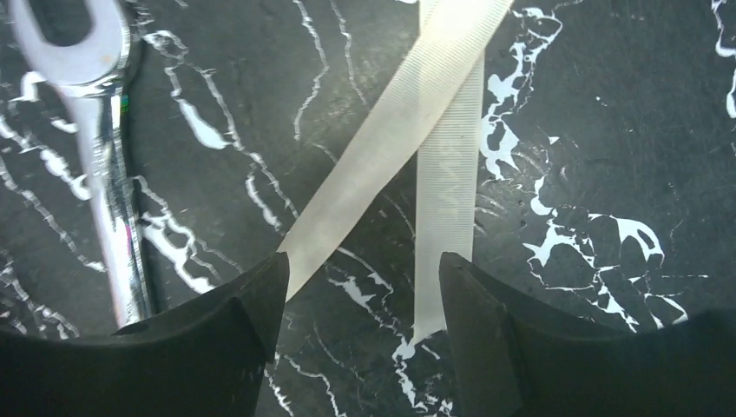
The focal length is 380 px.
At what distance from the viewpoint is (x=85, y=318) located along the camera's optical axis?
0.196 metres

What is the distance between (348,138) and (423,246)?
5.8 centimetres

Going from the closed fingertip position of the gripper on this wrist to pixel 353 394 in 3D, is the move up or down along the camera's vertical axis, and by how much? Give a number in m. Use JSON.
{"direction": "down", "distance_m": 0.076}

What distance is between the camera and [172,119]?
0.163 meters

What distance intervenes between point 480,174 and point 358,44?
73 millimetres

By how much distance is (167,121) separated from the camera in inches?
6.44

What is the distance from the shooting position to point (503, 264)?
170mm

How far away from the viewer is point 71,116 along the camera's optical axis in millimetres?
167

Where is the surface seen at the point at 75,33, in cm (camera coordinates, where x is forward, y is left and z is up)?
(15.4, 12.2, 7.4)

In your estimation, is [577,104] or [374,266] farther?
[374,266]

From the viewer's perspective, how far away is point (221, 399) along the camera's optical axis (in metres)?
0.078

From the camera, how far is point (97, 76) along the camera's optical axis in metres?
0.153

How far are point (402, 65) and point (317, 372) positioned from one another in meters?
0.153

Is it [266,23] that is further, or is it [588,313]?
[588,313]

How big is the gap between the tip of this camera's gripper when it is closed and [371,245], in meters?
0.024

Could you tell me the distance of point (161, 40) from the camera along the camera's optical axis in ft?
0.507

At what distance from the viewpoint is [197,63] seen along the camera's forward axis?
156mm

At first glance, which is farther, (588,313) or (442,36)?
(588,313)

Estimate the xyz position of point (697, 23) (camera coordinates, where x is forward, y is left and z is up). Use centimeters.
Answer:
(13.8, -12.2, 7.0)

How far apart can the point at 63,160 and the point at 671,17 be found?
0.261m

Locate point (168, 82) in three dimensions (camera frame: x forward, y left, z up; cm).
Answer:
(15.9, 8.5, 5.5)

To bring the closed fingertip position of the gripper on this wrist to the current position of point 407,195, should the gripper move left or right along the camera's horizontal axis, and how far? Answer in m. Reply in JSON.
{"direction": "right", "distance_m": 0.019}

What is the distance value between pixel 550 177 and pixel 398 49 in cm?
8.2

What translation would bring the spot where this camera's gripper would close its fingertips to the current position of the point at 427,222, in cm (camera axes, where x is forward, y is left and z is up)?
(1.8, -2.8, 1.4)

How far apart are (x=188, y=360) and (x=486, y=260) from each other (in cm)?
13.5
